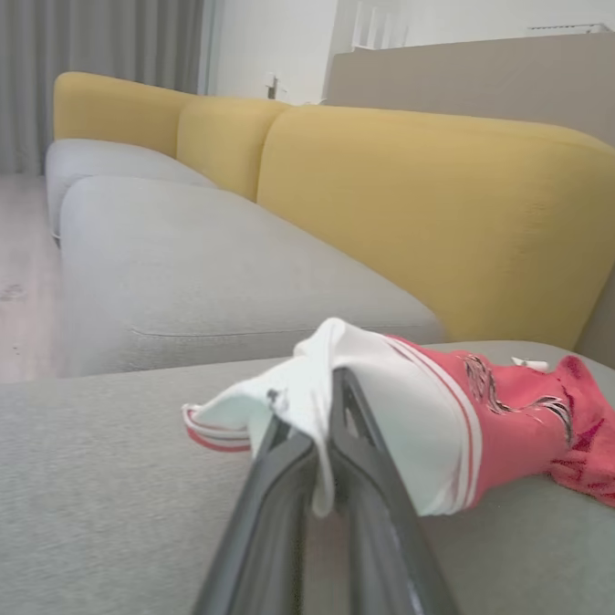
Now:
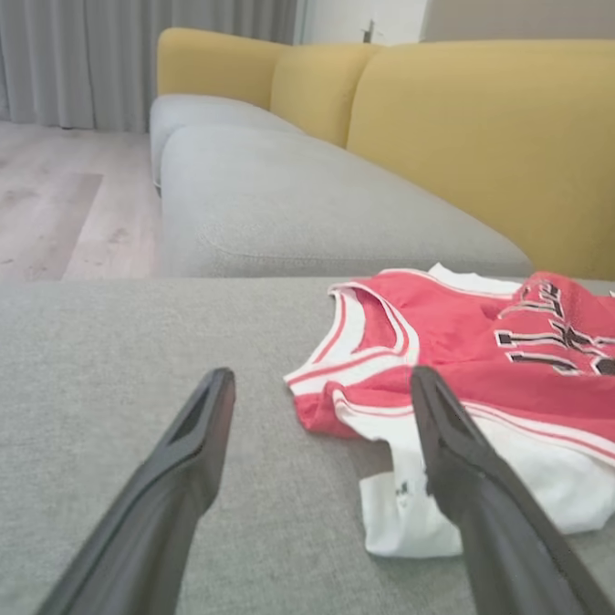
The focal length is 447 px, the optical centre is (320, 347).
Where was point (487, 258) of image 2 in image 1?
[401, 322]
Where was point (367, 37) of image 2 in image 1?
[271, 93]
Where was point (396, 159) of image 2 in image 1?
[306, 215]
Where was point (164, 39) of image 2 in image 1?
[61, 83]
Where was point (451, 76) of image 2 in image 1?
[354, 141]
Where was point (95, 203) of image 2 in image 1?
out of view
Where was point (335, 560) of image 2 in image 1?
out of view
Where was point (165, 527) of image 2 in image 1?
on the gripper
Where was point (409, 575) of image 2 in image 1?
out of view
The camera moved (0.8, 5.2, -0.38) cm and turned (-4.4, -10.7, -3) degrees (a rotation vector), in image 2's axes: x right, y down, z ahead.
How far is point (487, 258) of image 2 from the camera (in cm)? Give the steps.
Same point in image 1: (401, 322)
Lens distortion: small
With the camera's turn undone = (401, 322) rotated by (4.4, 10.7, 3) degrees = (495, 292)
Shift in y = 292 − 258 = 34 px
Pixels from centre = 292 − 347 = -55 px
Depth = (focal length × move down − pixels from centre × move ahead) ÷ shift = (447 × 5.2 − (-55) × (-0.38)) ÷ 34 = (2324.4 − 20.9) ÷ 34 = 2303.5 ÷ 34 = 67.8 cm
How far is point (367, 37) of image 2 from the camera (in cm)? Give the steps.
Same point in image 1: (271, 93)
Lens distortion: small
With the camera's turn undone = (271, 93) rotated by (4.4, 10.7, 3) degrees = (369, 45)
Shift in y = 45 − 37 = 8 px, too small to triangulate
Depth by eye ≈ 204.7 cm
